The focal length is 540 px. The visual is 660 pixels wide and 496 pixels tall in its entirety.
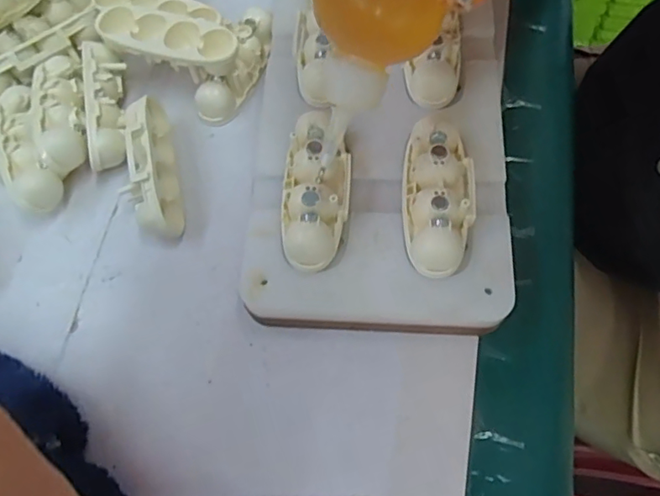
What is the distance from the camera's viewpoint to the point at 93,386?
206 millimetres

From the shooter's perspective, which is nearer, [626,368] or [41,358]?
[41,358]

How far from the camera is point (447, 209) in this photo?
191 millimetres

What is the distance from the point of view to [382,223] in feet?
0.674

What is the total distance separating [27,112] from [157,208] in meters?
0.077

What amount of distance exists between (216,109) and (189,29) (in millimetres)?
35

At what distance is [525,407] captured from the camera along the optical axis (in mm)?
200

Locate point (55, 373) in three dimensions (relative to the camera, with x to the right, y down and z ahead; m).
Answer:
(-0.105, 0.048, 0.209)

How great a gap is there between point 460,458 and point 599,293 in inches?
8.48

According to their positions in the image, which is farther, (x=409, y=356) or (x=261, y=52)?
(x=261, y=52)

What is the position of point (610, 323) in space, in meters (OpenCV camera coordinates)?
(0.182, 0.049, 0.353)

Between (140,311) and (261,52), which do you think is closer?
(140,311)

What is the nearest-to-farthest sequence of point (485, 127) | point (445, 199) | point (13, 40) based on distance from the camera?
point (445, 199), point (485, 127), point (13, 40)

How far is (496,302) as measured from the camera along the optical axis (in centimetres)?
19.3

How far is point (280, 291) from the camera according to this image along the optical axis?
0.653ft

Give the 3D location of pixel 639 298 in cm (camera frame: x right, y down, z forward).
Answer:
(19.7, 3.2, 34.7)

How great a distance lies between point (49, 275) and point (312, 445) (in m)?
0.128

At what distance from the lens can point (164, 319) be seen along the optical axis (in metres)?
0.213

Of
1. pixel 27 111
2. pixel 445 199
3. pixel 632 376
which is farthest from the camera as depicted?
pixel 632 376

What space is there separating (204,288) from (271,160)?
0.059 metres

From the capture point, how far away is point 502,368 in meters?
0.203

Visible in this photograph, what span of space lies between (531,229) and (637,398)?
0.204m

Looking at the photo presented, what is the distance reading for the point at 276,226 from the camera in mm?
207
